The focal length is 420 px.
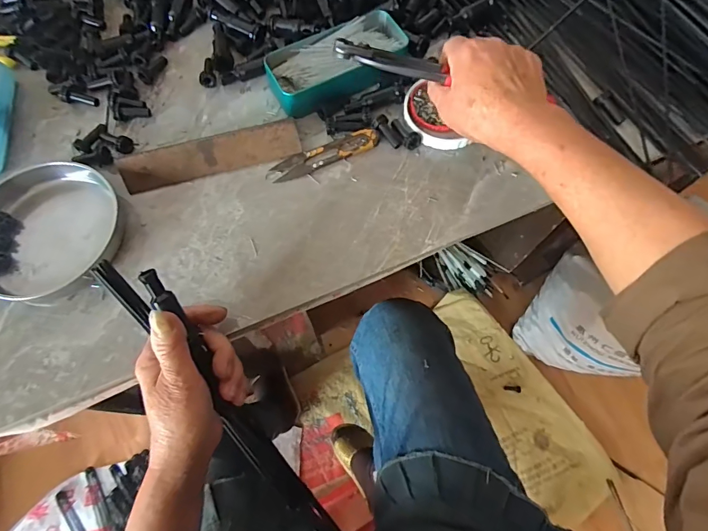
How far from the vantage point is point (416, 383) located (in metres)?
0.521

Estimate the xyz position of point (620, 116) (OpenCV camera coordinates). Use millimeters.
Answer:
(283, -158, 451)

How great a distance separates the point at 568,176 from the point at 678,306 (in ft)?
0.348

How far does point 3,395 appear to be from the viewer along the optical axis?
0.360m

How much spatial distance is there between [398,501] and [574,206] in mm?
384

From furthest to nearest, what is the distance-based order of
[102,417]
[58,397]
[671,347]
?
[102,417], [58,397], [671,347]

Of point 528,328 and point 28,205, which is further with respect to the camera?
point 528,328

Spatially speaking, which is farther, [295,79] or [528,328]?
[528,328]

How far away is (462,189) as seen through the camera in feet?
1.397

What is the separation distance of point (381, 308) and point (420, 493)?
230 millimetres

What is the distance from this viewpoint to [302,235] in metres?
0.408

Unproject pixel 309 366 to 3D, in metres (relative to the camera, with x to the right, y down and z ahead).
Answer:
(-0.120, 0.274, 1.129)

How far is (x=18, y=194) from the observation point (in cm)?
42.8

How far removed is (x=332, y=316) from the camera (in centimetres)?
115.5

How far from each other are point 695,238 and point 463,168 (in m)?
0.226

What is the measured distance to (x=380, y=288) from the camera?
121.8 cm

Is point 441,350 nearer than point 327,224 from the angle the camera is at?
No

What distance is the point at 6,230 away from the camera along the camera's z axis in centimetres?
42.1

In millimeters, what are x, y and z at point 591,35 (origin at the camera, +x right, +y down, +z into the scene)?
(263, -254, 469)

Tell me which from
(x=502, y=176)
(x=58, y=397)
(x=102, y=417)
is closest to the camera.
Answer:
(x=58, y=397)

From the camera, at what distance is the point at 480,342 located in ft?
3.749

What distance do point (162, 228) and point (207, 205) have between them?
0.162 feet

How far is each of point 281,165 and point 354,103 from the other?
0.107m
